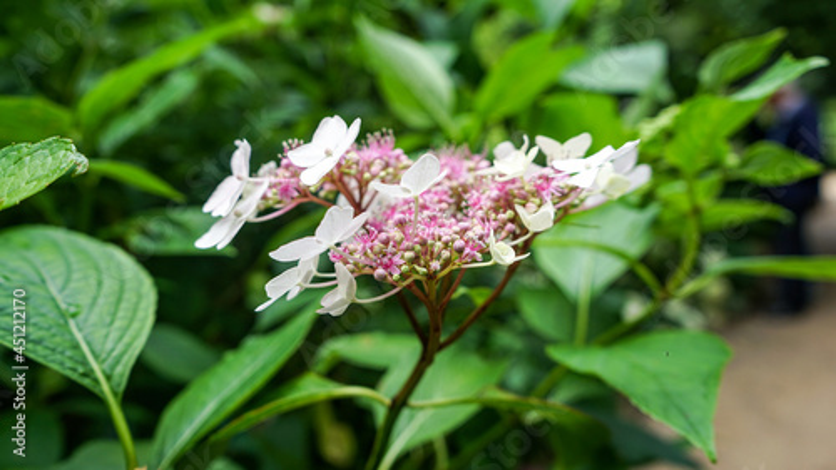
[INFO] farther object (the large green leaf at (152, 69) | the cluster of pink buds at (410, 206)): large green leaf
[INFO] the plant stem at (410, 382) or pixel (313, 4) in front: plant stem at (410, 382)
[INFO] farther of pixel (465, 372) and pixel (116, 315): pixel (465, 372)
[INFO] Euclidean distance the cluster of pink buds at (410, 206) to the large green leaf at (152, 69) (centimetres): 23.8
